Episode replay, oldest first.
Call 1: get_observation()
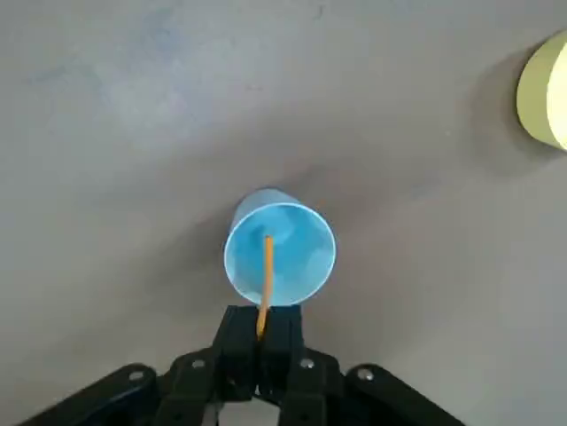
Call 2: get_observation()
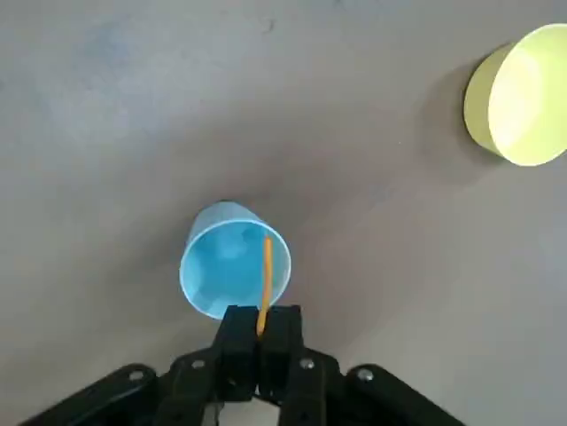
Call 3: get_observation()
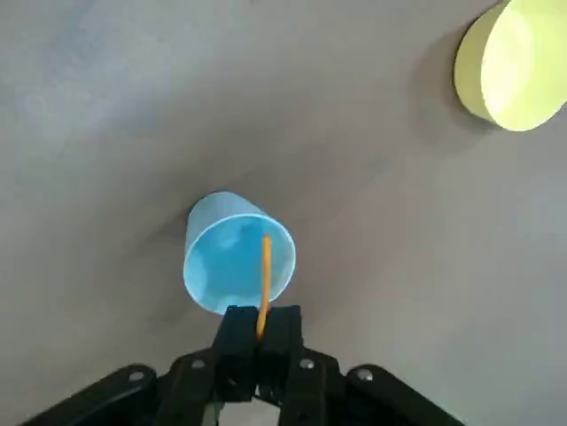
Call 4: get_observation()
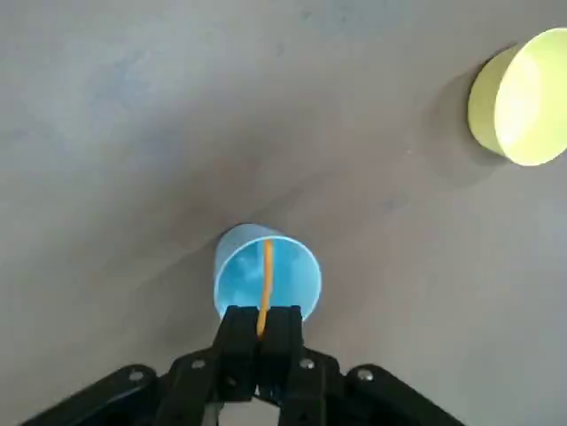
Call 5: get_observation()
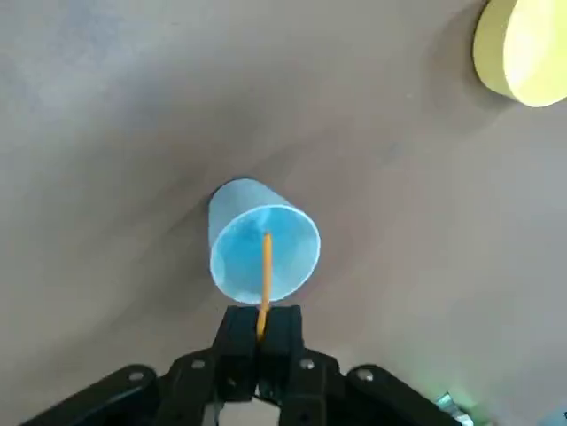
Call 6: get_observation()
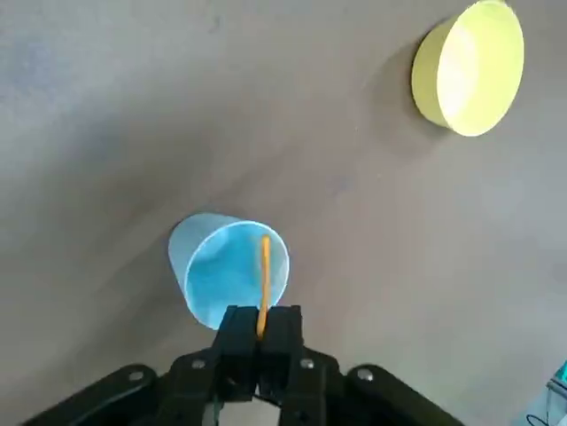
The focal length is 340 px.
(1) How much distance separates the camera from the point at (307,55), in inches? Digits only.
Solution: 11.4
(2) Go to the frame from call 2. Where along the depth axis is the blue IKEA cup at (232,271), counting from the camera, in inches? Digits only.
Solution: 11.6
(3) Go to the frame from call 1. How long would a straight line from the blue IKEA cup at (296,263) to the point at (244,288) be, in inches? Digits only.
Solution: 2.1
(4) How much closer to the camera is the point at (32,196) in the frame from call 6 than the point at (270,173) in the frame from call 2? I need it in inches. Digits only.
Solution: 2.7
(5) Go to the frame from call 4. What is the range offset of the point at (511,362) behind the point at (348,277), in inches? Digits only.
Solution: 5.3
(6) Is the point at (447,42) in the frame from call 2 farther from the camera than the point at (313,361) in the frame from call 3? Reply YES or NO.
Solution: YES
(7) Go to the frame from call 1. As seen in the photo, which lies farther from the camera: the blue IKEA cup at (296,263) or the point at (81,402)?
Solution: blue IKEA cup at (296,263)
